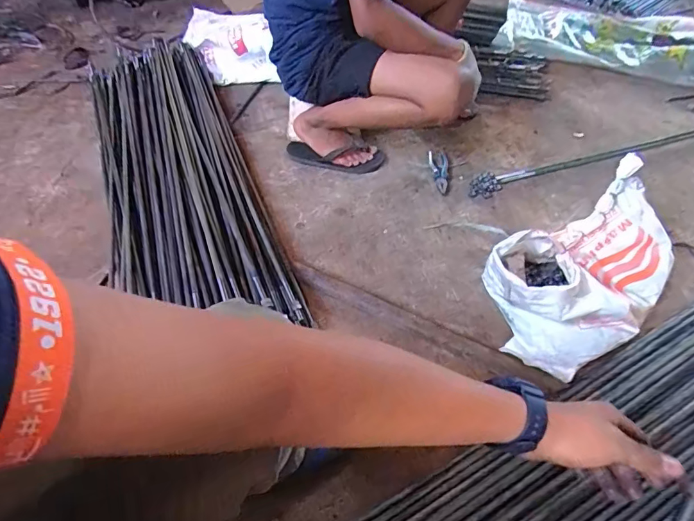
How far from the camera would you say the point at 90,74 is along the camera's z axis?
1.483 metres

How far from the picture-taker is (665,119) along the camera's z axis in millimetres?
1448

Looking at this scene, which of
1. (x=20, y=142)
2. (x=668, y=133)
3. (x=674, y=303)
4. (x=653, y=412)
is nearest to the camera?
(x=653, y=412)

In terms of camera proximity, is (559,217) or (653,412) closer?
(653,412)

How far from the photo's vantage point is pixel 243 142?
4.132 ft

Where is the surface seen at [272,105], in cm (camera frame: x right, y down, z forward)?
(-23.6, -49.3, 139.0)

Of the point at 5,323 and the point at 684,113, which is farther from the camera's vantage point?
the point at 684,113

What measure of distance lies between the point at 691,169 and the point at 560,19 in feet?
2.733

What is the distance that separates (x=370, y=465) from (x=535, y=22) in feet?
5.963

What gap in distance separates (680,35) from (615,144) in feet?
2.853

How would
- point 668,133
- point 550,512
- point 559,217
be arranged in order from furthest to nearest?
point 668,133 → point 559,217 → point 550,512

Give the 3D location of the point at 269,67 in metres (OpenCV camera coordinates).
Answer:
(-0.259, -0.639, 1.450)

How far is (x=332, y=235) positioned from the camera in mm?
1054

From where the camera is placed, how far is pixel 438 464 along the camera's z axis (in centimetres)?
71.2

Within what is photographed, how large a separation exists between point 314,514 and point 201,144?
988mm

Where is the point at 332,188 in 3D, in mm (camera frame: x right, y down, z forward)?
(-38, -189, 1153)

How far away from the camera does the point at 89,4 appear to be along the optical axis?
6.278 ft

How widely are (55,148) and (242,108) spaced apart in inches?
21.15

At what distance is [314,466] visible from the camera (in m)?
0.712

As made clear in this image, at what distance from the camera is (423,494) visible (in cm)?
68.1

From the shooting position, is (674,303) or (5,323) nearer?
(5,323)

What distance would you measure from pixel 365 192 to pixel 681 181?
0.938m

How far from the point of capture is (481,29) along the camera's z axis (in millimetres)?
1733
